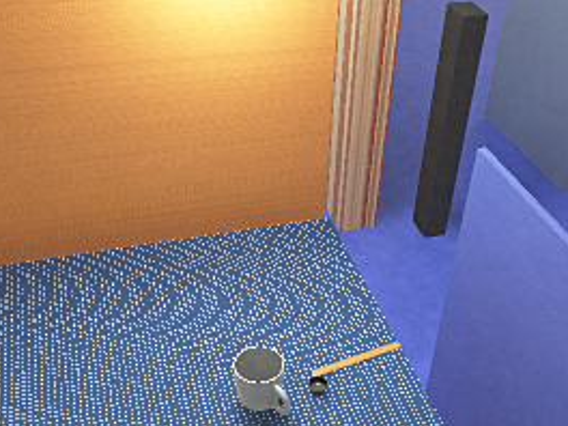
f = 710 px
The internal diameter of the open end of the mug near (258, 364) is 75 mm.
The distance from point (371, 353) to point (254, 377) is 205 mm.
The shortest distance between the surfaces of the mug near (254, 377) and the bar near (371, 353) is 67 mm.
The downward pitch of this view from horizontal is 35 degrees.
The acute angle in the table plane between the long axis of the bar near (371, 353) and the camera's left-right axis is 24 degrees.
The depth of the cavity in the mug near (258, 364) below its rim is 70 mm.
